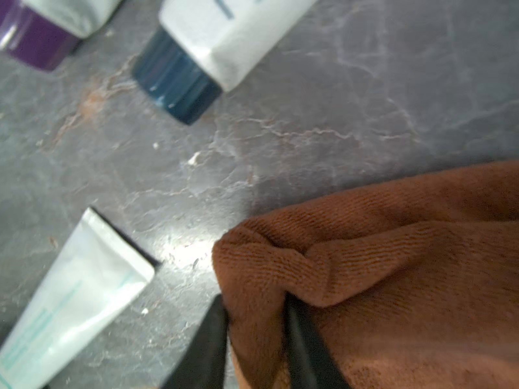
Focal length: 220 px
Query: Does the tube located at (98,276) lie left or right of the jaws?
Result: Left
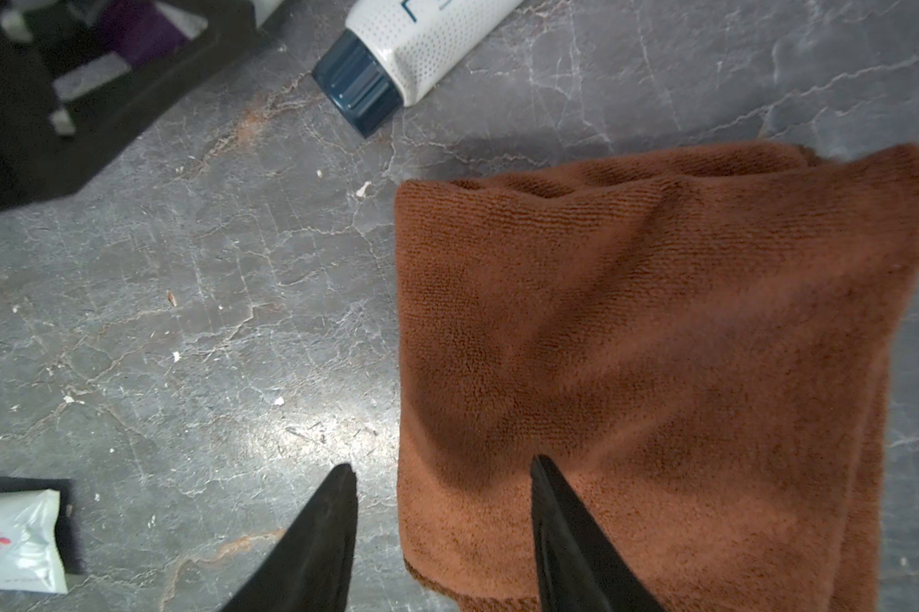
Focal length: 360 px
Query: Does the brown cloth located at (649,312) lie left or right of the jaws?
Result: Right
